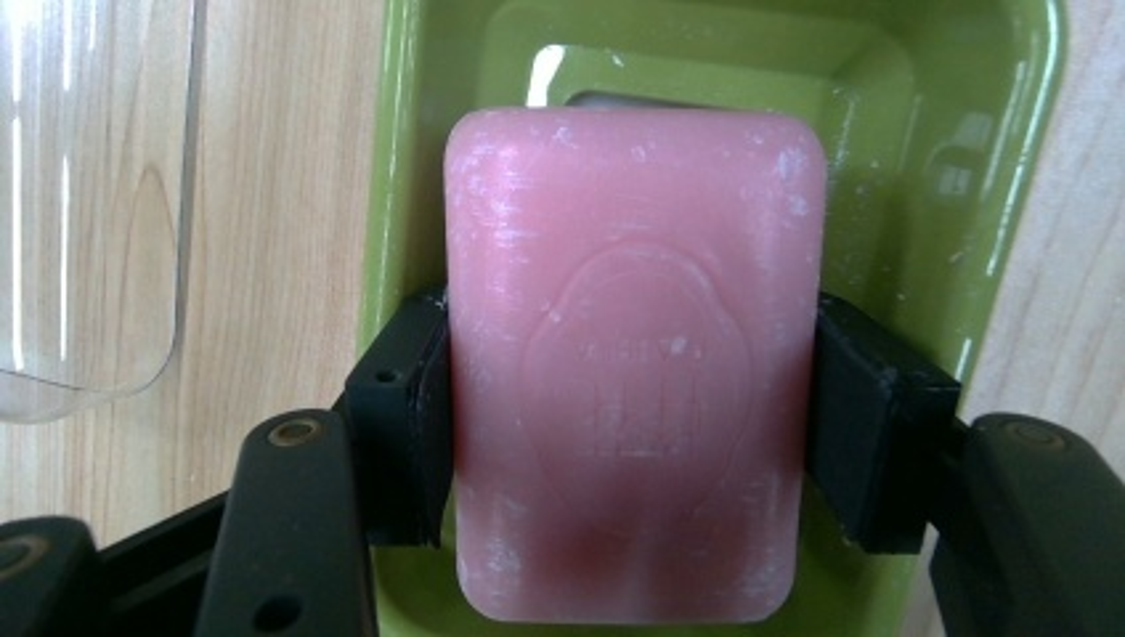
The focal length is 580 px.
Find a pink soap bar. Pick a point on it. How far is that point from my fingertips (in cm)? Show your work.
Where the fingertips would meet: at (614, 329), depth ≈ 11.2 cm
Pink soap bar: at (638, 216), depth ≈ 6.5 cm
Ahead = object depth - fingertip depth = 6.5 - 11.2 = -4.7 cm
Right of the fingertips ≈ -0.1 cm
Down from the fingertips ≈ -1.4 cm
Straight-line distance = √(ahead² + right² + down²) = √((-4.7)² + (-0.1)² + (-1.4)²) = 4.9 cm
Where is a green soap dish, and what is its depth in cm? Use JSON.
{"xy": [919, 78], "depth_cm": 9.0}
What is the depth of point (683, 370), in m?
0.07
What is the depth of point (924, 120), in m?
0.09
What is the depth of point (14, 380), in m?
0.14
